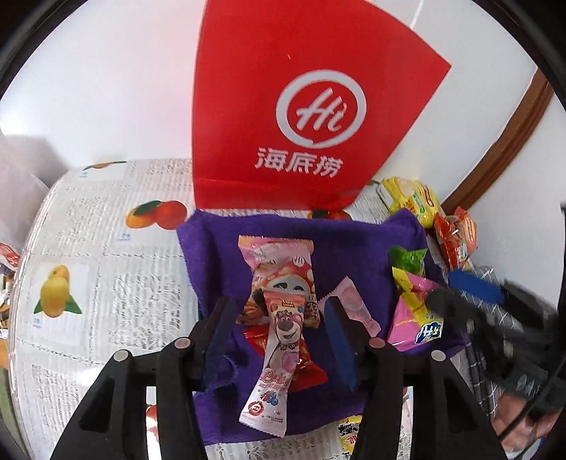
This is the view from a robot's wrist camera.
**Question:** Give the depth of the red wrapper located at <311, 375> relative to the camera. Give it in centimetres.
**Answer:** ~16.4 cm

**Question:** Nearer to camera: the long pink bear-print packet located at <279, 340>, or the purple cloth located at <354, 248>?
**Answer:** the long pink bear-print packet

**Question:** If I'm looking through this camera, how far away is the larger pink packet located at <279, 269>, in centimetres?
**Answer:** ~18.0 cm

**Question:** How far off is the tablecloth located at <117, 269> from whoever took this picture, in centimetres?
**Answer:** ~18.8 cm

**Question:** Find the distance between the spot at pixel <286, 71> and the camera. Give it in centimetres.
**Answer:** ~12.7 cm

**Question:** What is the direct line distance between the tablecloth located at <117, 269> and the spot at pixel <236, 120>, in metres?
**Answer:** ~0.195 m

